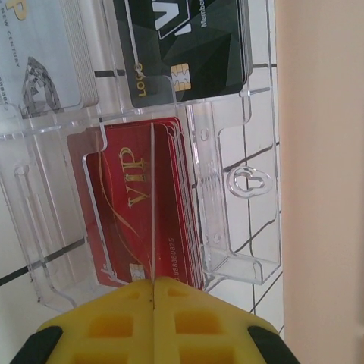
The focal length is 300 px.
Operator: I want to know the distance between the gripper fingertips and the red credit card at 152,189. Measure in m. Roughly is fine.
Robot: 0.05m
